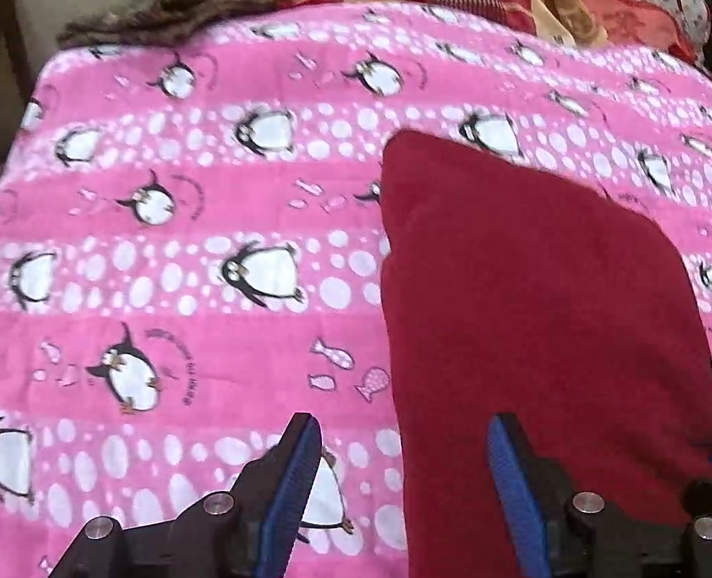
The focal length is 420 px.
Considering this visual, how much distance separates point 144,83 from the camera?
340 millimetres

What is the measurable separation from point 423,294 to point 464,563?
0.112 metres

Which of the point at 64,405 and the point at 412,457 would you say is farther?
the point at 64,405

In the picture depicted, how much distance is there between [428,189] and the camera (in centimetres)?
22.3

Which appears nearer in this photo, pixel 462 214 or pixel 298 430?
pixel 298 430

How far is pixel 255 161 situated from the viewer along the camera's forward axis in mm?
326

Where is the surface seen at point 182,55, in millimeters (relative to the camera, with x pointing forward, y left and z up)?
(343, 175, 228)

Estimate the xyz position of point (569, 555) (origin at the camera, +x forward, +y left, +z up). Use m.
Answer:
(0.057, -0.037, -0.047)

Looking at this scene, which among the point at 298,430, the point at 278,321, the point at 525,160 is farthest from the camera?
the point at 525,160

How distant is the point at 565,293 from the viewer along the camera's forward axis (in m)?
0.180

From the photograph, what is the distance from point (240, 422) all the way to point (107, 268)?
15.3 centimetres

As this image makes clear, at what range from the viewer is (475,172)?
0.229m

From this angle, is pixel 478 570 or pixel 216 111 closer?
pixel 478 570

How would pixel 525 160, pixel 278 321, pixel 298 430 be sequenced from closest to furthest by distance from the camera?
pixel 298 430 < pixel 278 321 < pixel 525 160

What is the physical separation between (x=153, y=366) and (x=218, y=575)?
196 mm

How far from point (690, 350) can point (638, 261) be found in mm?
59

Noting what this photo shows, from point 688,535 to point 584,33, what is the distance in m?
0.978

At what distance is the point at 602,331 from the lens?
0.170 m

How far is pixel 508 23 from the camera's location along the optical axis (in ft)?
2.178

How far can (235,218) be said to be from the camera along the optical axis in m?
0.295

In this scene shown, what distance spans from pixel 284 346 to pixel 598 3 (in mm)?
1014

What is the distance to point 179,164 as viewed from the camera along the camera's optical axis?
31.9 cm

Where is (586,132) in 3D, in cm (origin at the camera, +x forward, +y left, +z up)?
(33.4, -21.1, 15.1)
